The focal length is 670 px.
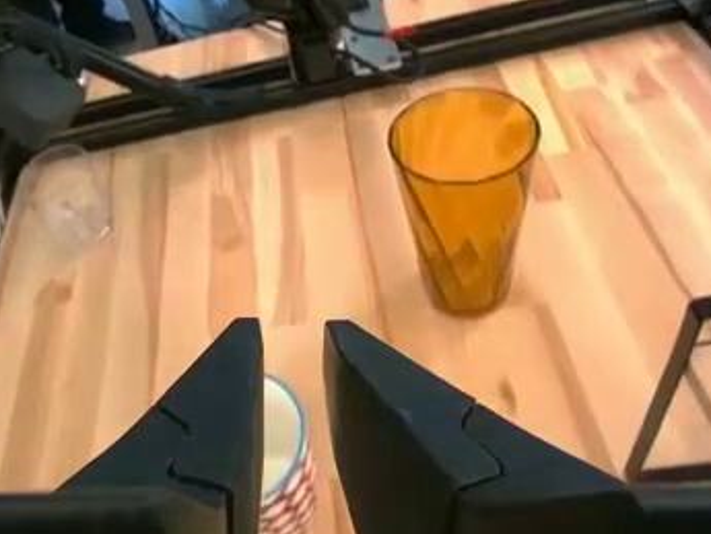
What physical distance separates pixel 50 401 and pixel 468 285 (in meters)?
0.34

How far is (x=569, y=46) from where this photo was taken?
2.373 ft

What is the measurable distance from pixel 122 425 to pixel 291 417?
19.3 cm

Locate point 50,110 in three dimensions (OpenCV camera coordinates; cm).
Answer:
(-20.5, -10.5, 42.3)

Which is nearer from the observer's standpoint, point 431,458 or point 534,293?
point 431,458

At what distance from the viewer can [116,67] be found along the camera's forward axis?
65.1 centimetres

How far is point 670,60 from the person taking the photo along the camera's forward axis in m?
0.69

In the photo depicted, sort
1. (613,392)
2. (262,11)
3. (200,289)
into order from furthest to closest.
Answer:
(262,11) → (200,289) → (613,392)

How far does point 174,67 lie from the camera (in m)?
0.81

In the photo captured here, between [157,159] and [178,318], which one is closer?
[178,318]

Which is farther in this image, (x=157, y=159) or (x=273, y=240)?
(x=157, y=159)

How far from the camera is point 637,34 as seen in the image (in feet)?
2.36

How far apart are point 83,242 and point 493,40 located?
1.549ft

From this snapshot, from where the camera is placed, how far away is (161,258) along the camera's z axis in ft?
2.00

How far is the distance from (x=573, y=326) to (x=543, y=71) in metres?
0.30

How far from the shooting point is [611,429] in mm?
465

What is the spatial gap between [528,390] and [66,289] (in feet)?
1.33

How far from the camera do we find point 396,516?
8.0 centimetres

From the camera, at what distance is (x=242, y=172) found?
2.194ft

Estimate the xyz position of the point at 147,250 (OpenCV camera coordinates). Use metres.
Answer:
(-0.198, -0.015, 0.619)

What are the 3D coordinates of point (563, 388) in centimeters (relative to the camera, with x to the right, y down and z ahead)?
(13.7, 8.1, 48.7)

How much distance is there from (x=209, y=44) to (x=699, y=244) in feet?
1.92

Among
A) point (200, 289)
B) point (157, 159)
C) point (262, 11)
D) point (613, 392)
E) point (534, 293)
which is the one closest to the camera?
point (613, 392)
